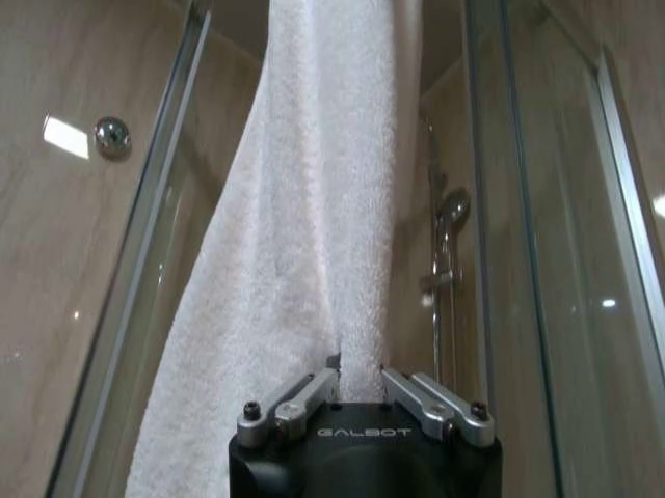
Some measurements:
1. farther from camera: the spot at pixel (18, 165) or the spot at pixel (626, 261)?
The spot at pixel (18, 165), I'd say.
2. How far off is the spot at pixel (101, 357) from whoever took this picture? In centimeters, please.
Looks like 51.7 cm.
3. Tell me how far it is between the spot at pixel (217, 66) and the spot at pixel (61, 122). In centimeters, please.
I'd say 50.9 cm.
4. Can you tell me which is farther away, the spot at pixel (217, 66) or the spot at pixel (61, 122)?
The more distant is the spot at pixel (217, 66).
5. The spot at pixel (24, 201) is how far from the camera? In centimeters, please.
I'd estimate 86.3 cm.
